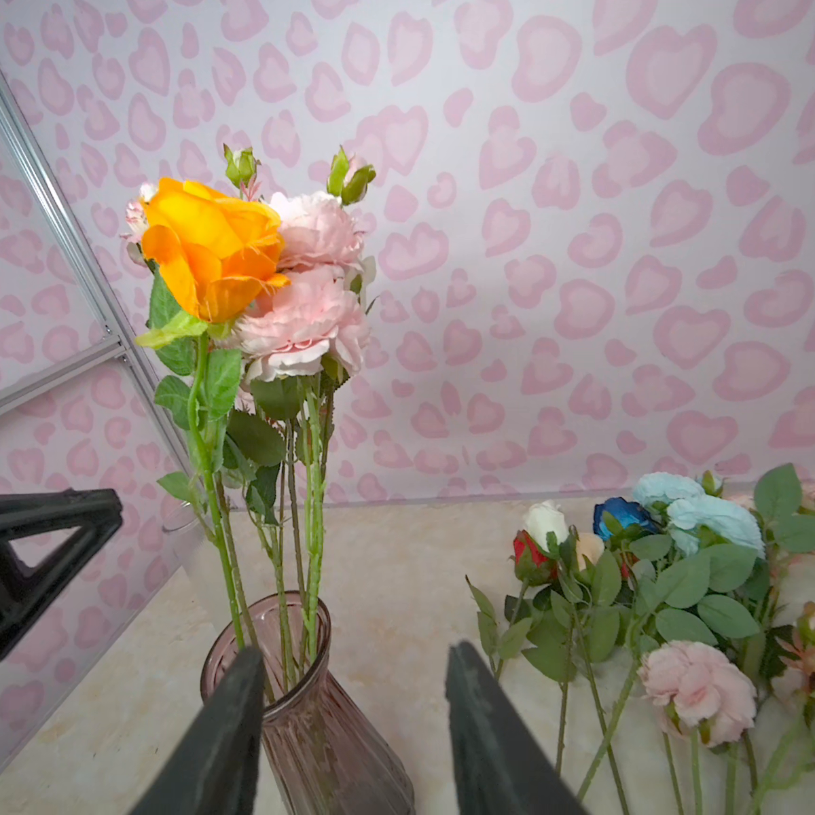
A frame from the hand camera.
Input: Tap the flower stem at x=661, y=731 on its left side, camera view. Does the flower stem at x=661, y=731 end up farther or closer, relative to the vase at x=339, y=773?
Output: farther
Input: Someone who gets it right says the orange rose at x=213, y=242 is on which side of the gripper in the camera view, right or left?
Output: left
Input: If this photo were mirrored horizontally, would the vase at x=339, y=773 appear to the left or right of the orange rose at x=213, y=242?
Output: left
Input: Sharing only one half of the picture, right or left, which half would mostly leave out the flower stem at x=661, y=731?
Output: left
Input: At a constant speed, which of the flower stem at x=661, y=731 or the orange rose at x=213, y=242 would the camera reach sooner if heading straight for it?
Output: the orange rose
